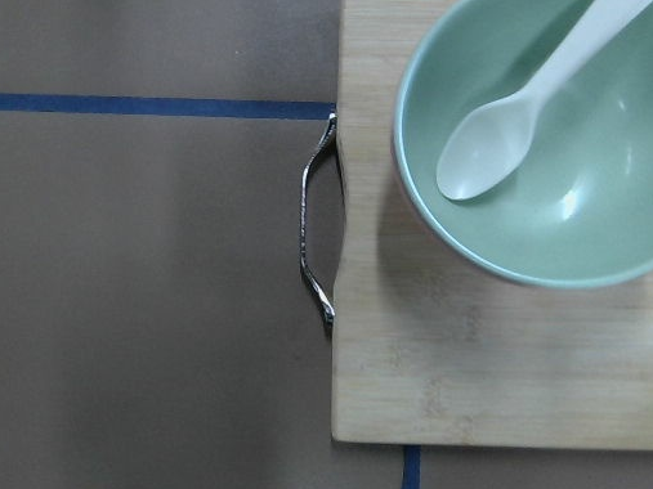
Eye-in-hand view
Could you tell me how far apart pixel (370,119) and pixel (389,220) really are? Use centimetres. Digits only.
Answer: 5.6
What is the depth value of pixel (138,8)? Use centimetres. Digits only.
Answer: 33.5
Find the depth of pixel (330,63). Use centimetres. Digits only.
Answer: 33.4
What is the depth value of pixel (336,192)? Use centimetres. Digits only.
Answer: 32.9
